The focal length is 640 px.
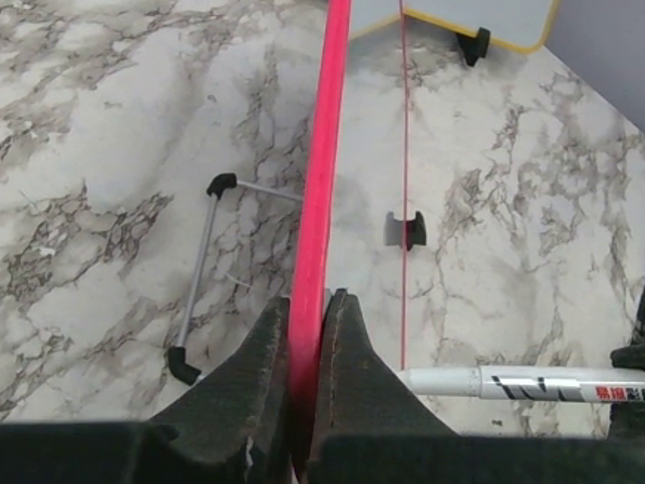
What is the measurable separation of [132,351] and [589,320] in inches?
15.93

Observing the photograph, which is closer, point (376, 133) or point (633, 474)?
point (633, 474)

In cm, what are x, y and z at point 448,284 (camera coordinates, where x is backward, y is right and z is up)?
(-51.8, 10.3, -3.5)

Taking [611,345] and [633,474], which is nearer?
[633,474]

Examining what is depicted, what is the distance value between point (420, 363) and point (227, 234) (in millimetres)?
167

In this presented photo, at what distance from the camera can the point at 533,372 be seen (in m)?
0.19

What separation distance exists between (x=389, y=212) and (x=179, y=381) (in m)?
0.23

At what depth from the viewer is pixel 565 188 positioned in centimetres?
66.2

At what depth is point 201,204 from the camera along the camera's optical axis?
44.8 centimetres

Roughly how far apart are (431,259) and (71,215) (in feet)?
0.90

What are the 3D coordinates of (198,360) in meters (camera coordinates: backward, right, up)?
(-0.391, -0.074, -0.071)

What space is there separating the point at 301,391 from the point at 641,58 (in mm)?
850

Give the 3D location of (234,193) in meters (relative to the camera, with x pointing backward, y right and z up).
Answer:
(-0.465, -0.063, 0.035)

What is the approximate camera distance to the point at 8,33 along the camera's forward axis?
1.465ft

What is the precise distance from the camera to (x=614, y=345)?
57.4 centimetres

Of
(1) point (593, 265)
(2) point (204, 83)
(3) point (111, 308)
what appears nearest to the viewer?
(3) point (111, 308)

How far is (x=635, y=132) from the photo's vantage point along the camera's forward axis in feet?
2.61

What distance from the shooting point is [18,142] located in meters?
0.41

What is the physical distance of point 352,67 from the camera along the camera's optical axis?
1.976 ft

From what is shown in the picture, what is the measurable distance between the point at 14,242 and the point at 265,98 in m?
0.23

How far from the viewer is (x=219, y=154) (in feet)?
1.56

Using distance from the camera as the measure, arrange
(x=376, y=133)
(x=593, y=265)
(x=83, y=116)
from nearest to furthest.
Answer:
(x=83, y=116)
(x=376, y=133)
(x=593, y=265)
